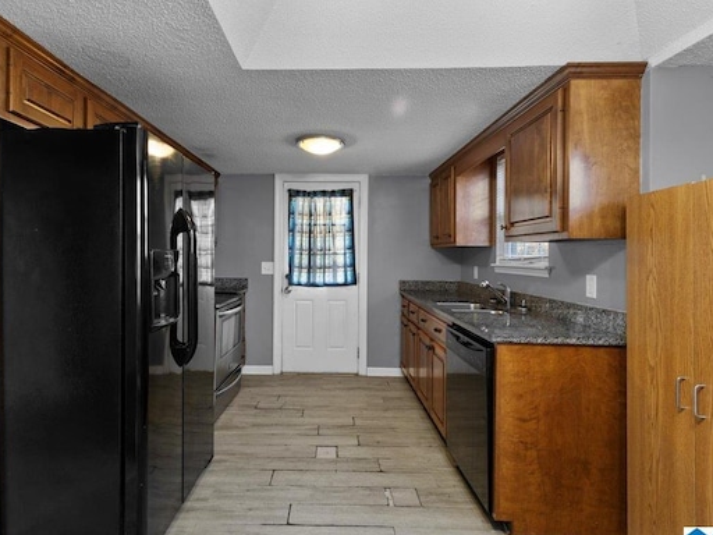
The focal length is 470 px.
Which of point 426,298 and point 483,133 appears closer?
point 483,133

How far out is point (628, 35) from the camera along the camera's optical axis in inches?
82.8

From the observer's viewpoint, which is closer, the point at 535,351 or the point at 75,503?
the point at 75,503

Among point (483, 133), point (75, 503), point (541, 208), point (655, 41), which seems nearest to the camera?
point (75, 503)

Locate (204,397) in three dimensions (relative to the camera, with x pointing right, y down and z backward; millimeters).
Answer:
(-833, 709, -2524)

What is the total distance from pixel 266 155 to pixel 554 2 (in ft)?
8.74

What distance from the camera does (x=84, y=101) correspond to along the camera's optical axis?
2269 millimetres

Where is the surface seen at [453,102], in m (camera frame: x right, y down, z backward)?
(0.54, -0.93, -2.70)

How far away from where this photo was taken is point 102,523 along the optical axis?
163cm

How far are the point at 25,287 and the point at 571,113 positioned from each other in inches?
94.3

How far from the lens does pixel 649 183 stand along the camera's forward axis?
7.14 ft

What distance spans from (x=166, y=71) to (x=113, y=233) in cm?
101

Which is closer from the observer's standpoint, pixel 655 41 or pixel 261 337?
pixel 655 41

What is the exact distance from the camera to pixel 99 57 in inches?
79.4

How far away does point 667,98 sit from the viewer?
217 centimetres

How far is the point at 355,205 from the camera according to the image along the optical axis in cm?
511

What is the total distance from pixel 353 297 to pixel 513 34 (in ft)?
11.2

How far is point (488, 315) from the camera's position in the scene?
3.10 metres

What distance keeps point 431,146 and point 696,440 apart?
273 cm

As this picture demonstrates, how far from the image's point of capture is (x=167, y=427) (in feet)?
6.44

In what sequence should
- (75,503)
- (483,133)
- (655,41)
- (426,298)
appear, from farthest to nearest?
(426,298) > (483,133) > (655,41) > (75,503)

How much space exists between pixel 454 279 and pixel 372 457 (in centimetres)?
257

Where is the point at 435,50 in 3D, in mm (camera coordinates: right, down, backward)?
(352, -978, -2148)
